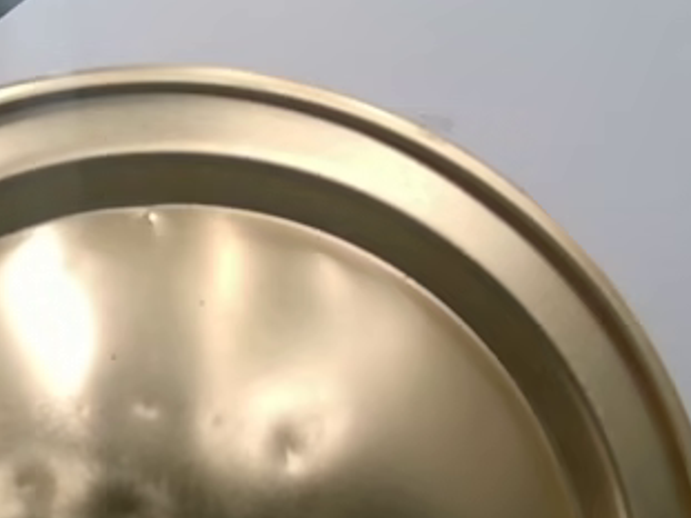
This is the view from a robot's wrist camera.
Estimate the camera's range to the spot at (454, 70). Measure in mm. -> 355
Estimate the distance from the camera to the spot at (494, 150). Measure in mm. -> 351
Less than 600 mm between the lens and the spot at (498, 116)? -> Yes
